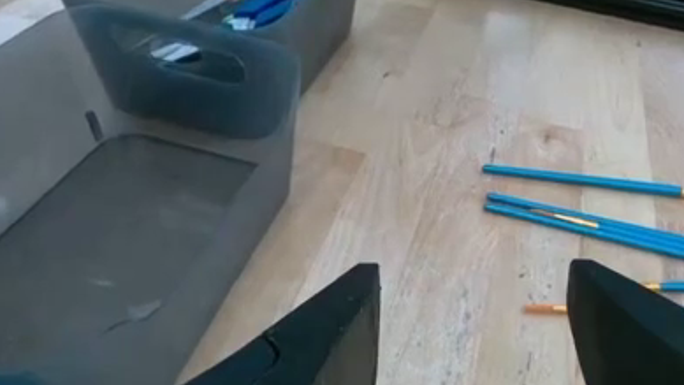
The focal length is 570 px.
Question: Can you estimate how far point <475, 333> is from point <87, 297>? (in m) Reply in plain English.
Answer: Best guess: 0.186 m.

Question: Give the 3D distance separating point <516, 345> and point <173, 299>. (in m) Reply in plain English.
Answer: Around 0.157 m.

Question: Checking: how far is point <218, 13> from my camera right now? (in m) Reply in plain English.
Answer: Point <218, 13> sits about 0.369 m away.

